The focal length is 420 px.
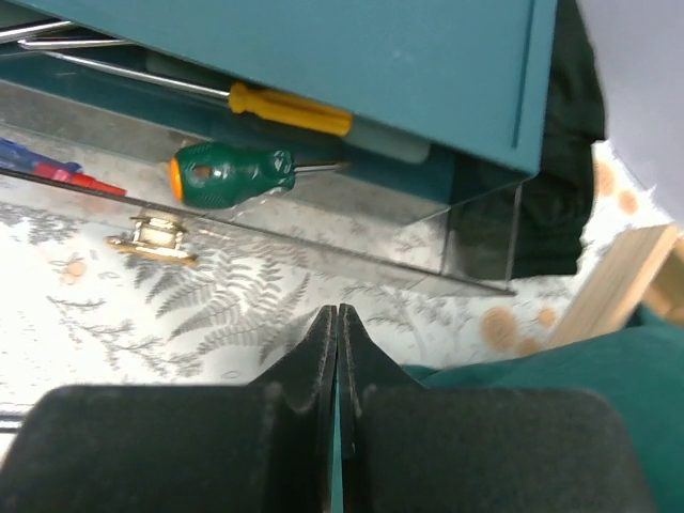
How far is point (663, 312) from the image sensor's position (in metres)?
0.430

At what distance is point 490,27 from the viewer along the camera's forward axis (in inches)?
8.07

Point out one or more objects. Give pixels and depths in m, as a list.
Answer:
- green screwdriver [231, 174]: 0.201 m
- teal cloth [534, 374]: 0.260 m

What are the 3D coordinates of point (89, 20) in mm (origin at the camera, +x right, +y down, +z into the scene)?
(-90, -86, 148)

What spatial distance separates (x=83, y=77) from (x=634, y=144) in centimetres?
49.8

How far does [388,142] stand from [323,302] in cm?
13.3

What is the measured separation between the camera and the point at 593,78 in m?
0.389

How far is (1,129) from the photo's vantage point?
0.905ft

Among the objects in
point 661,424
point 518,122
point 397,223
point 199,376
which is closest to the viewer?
point 661,424

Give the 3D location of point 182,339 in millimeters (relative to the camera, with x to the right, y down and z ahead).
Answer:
(-114, 55, 297)

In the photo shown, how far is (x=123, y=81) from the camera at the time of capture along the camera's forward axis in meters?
0.223

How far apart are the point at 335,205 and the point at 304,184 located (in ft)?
0.100

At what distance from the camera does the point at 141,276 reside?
293 mm

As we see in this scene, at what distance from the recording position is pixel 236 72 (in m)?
0.163

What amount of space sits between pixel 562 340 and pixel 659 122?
0.782 feet

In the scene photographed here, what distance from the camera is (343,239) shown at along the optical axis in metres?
0.340

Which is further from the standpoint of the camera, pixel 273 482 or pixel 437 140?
pixel 437 140

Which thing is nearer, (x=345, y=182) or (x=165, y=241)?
(x=165, y=241)
